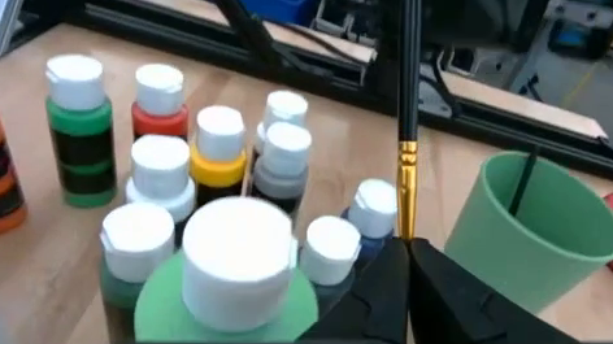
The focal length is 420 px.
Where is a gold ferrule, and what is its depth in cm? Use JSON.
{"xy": [408, 147], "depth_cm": 11.1}
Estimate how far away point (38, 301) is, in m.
0.229
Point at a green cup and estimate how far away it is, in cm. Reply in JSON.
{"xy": [533, 252], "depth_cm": 20.7}
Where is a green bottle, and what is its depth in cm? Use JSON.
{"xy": [79, 108], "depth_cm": 23.7}
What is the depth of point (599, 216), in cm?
24.5
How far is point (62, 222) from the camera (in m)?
0.269
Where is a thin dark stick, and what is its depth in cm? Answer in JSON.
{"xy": [526, 168], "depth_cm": 26.3}
